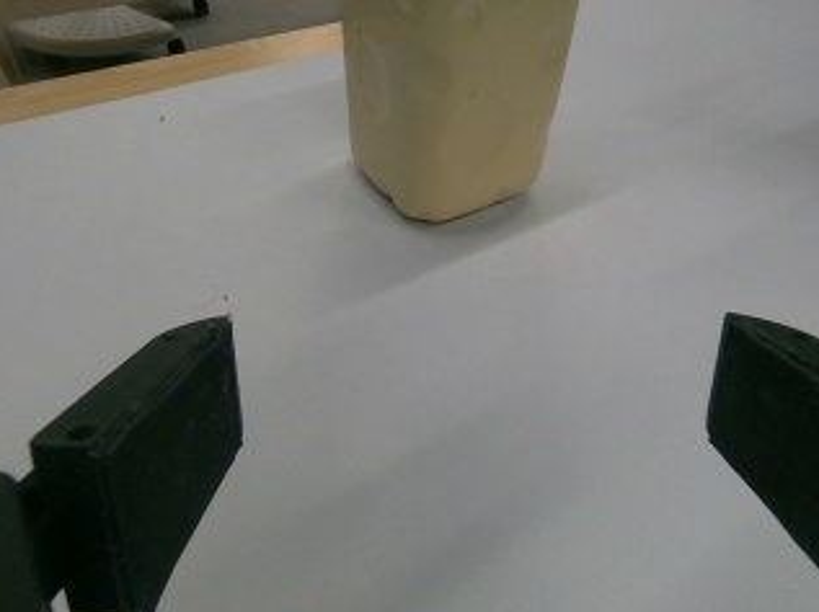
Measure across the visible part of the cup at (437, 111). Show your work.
Actual size ≈ 9.5 cm
Opposite edges: (350, 111), (554, 111)
Size in pixels = 554 − 350 = 204 px
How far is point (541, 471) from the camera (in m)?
0.191
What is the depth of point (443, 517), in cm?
17.9
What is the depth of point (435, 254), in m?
0.262
